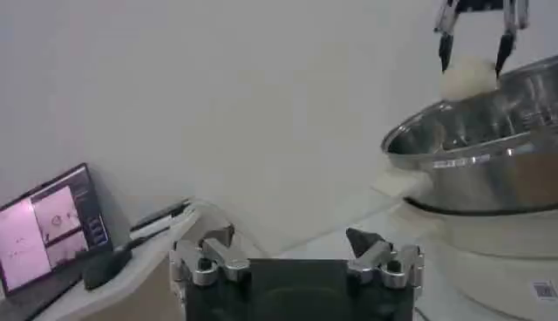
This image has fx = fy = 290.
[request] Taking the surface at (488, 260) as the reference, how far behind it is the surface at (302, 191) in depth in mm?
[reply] Approximately 422 millimeters
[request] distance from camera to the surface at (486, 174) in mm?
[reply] Approximately 268 millimeters
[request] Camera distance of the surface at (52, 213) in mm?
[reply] Approximately 802 millimeters
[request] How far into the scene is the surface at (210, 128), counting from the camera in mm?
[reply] Approximately 738 millimeters
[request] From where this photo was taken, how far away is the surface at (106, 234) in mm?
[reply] Approximately 766 millimeters
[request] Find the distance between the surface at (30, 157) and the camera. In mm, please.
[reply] Approximately 826 millimeters
